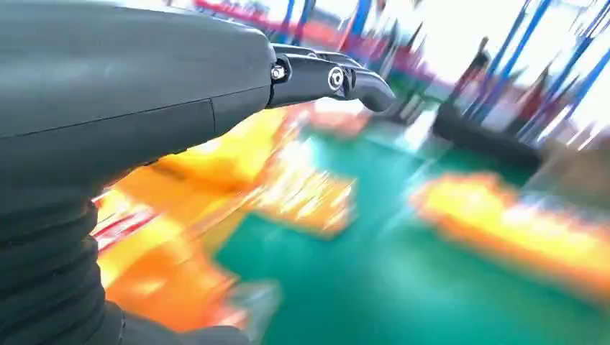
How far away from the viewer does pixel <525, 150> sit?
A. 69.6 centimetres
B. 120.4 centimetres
A
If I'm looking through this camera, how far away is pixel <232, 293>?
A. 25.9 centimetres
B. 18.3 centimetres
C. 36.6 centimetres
A
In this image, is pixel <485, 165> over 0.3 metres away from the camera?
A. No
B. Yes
B
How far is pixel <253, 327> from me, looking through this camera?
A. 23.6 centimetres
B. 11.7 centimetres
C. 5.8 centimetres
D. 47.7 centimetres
A
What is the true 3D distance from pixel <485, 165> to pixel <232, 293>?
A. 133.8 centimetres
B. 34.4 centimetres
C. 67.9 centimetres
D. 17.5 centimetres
C
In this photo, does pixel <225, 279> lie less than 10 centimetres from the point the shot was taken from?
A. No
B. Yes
A
